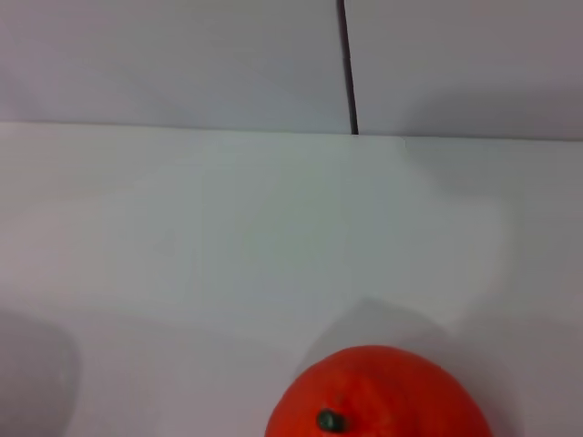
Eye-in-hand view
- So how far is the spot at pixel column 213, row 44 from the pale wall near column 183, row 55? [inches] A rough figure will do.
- 1 in.
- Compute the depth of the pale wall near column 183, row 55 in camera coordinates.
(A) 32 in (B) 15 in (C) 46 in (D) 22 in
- B
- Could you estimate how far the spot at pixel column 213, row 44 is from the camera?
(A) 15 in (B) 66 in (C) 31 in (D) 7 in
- A
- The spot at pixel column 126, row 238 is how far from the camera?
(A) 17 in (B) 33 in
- A
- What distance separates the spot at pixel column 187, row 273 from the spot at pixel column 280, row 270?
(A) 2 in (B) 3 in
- B
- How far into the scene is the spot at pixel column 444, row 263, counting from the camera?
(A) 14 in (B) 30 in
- A
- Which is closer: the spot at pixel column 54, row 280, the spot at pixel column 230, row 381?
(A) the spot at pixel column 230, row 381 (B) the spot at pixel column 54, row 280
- A
